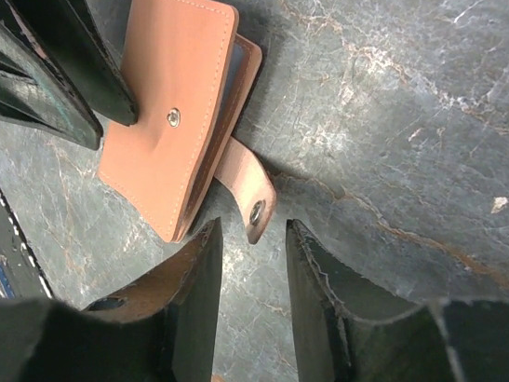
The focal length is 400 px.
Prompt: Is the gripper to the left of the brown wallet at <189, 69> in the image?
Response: no

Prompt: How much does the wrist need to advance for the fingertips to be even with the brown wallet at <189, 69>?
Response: About 0.061 meters, forward only.

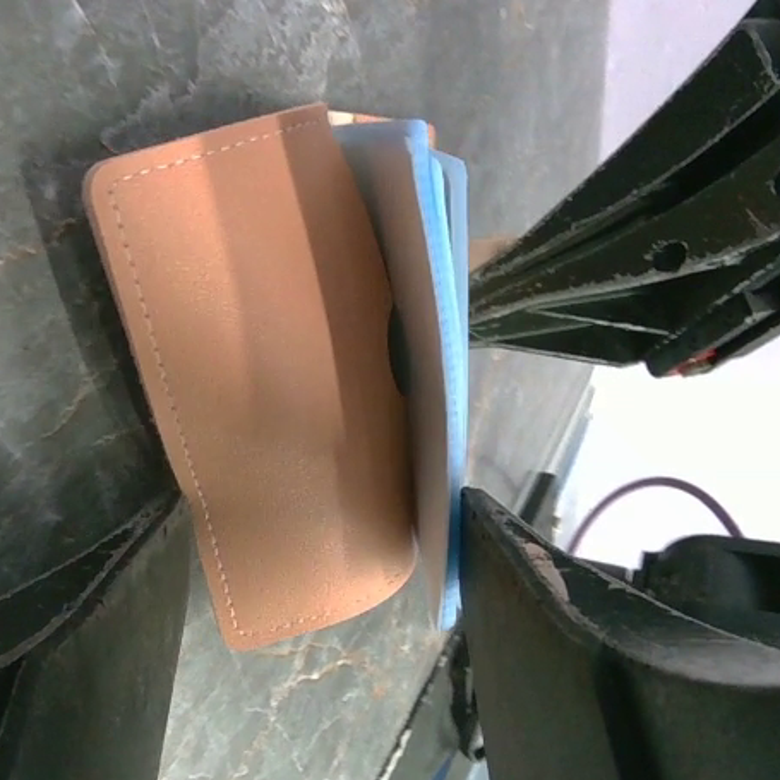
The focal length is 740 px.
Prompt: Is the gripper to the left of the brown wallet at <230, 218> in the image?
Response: no

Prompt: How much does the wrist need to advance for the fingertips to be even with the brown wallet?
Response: About 0.021 meters, forward only.

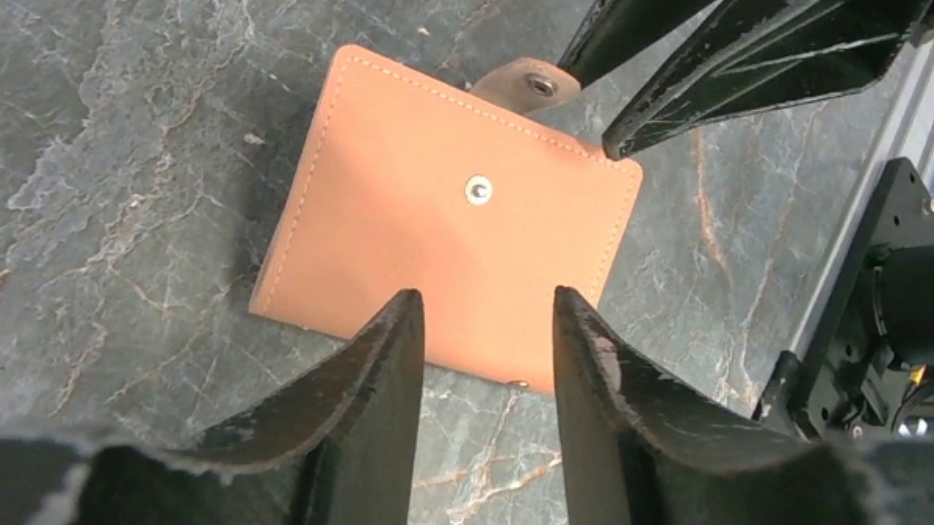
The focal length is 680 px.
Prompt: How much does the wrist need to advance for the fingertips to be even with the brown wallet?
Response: About 0.046 meters, forward only.

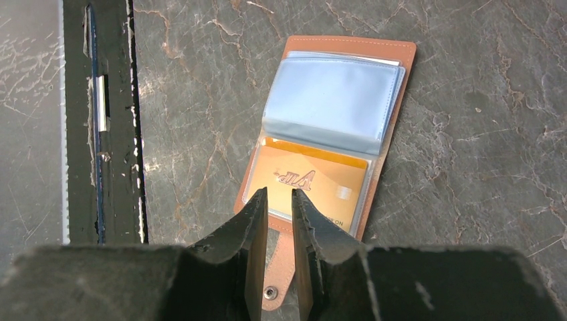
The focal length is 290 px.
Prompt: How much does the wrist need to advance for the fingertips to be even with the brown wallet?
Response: About 0.121 meters, forward only.

